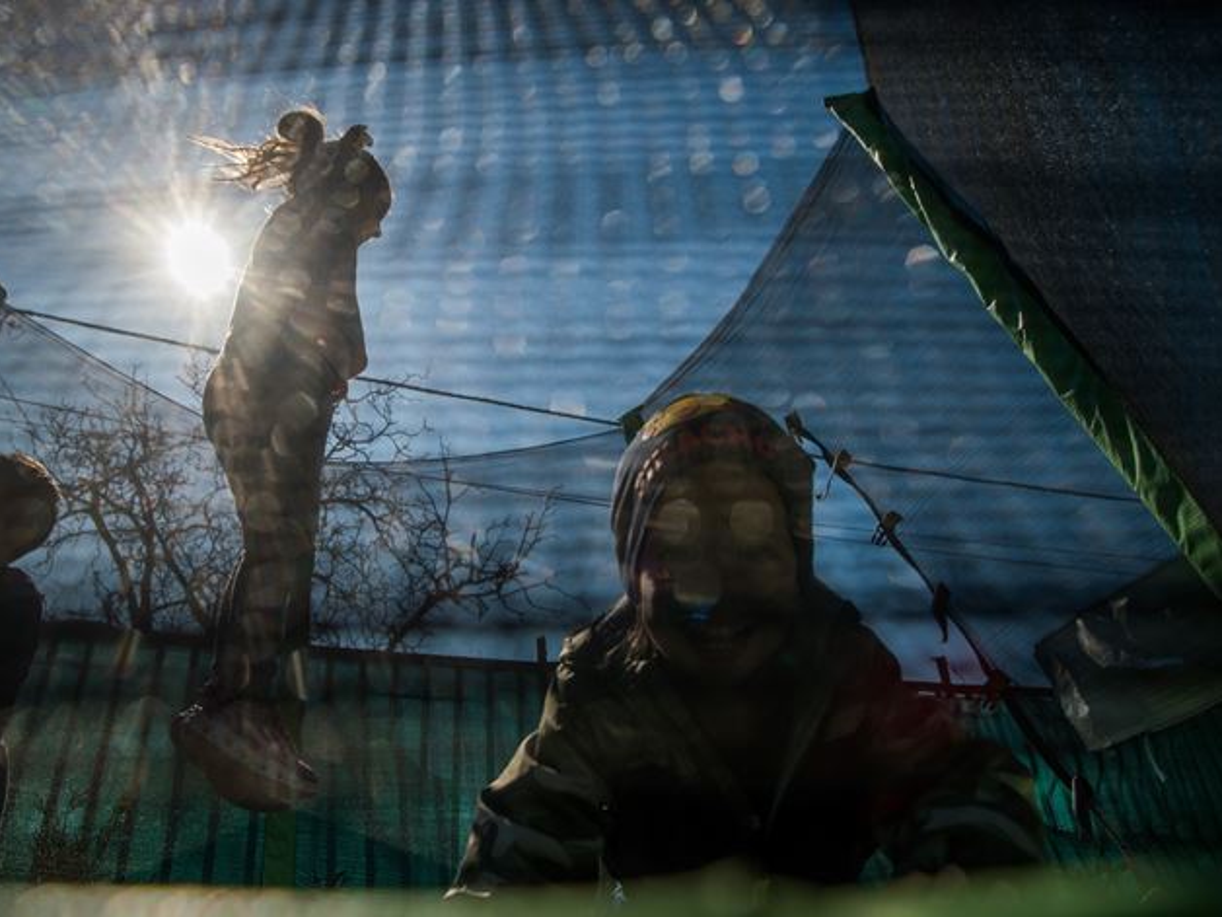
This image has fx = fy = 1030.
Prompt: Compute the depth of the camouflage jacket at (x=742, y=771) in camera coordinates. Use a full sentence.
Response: Seen from the camera, the camouflage jacket at (x=742, y=771) lies at a depth of 1.095 meters.

